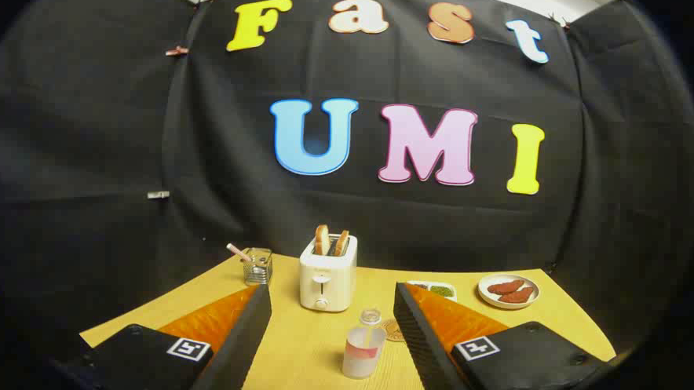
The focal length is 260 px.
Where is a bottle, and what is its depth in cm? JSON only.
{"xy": [367, 335], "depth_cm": 30.4}
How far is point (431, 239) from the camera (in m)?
0.866
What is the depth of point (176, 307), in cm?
45.6
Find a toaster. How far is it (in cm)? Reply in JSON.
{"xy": [326, 271], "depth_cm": 51.4}
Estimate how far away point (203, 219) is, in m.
0.928
